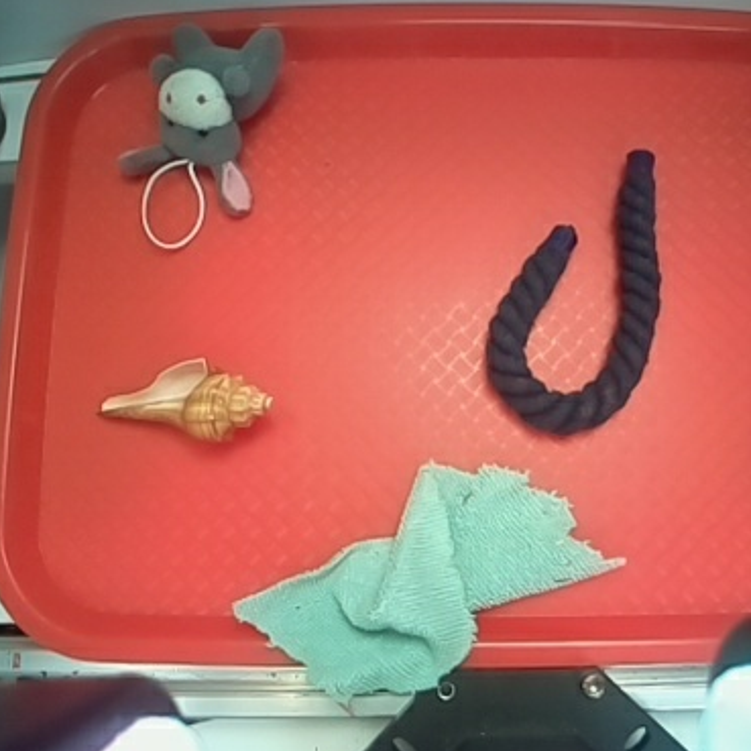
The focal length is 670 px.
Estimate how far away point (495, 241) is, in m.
0.293
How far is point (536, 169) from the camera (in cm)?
29.7
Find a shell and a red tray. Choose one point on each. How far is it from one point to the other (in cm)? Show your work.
Shell: at (190, 401), depth ≈ 25.6 cm
Red tray: at (454, 72), depth ≈ 30.2 cm
Difference in the image plane ≈ 18.5 cm
Depth difference = 30.2 - 25.6 = 4.6 cm
Straight-line distance = sqrt(difference in the image plane^2 + depth difference^2) = sqrt(18.5^2 + 4.6^2) = 19.1 cm
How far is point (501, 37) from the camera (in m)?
0.297
